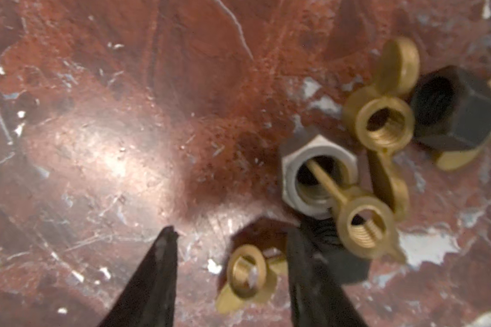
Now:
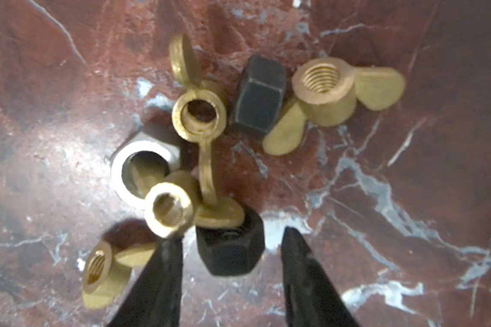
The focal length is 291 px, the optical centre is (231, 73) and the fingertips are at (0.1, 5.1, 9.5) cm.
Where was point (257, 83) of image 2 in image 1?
[480, 97]
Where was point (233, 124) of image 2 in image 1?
[421, 136]
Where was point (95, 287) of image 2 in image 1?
[252, 293]
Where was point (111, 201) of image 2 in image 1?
[254, 203]
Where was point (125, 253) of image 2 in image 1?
[274, 260]
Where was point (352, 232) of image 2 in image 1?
out of view
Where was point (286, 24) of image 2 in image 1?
[472, 35]
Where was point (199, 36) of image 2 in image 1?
[378, 40]
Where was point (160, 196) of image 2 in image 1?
[361, 211]
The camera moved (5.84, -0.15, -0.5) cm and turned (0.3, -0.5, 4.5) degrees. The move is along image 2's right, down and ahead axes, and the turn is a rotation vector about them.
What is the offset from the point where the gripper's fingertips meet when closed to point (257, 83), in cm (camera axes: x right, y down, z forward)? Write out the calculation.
Same point in image 1: (480, 97)
Lens distortion: small
With the camera's turn undone = (480, 97) rotated by (-0.3, 0.5, -4.5) degrees = (486, 79)
Disparity in x = 486 - 257 = 229 px
Pixels from centre = 486 - 231 = 255 px
Depth = (focal length × move right - pixels from centre × move ahead) / disparity = (291 × 5.84 - 255 × (-0.5)) / 229 = (1699.44 - (-127.5)) / 229 = 1826.94 / 229 = 8.0 cm
Right of the camera = (x - centre x) × depth / focal length = (257 - 231) × 8.0 / 291 = 0.7 cm
Down from the camera = (y - centre y) × depth / focal length = (83 - 73) × 8.0 / 291 = 0.3 cm
Offset = (right, down, depth) - fingertips = (0.7, 0.3, 8.0) - (0.1, 5.1, 9.5) = (0.6, -4.8, -1.5) cm
Between the fingers? no
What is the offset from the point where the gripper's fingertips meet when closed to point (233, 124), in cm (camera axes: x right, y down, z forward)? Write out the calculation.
Same point in image 1: (421, 136)
Lens distortion: small
With the camera's turn undone = (421, 136) rotated by (-0.3, 0.5, -4.5) degrees = (429, 123)
Disparity in x = 429 - 233 = 196 px
Pixels from centre = 429 - 231 = 198 px
Depth = (focal length × move right - pixels from centre × move ahead) / disparity = (291 × 5.84 - 198 × (-0.5)) / 196 = (1699.44 - (-99)) / 196 = 1798.44 / 196 = 9.2 cm
Right of the camera = (x - centre x) × depth / focal length = (233 - 231) × 9.2 / 291 = 0.1 cm
Down from the camera = (y - centre y) × depth / focal length = (124 - 73) × 9.2 / 291 = 1.6 cm
Offset = (right, down, depth) - fingertips = (0.1, 1.6, 9.2) - (0.1, 5.1, 9.5) = (0.0, -3.5, -0.3) cm
Between the fingers? no
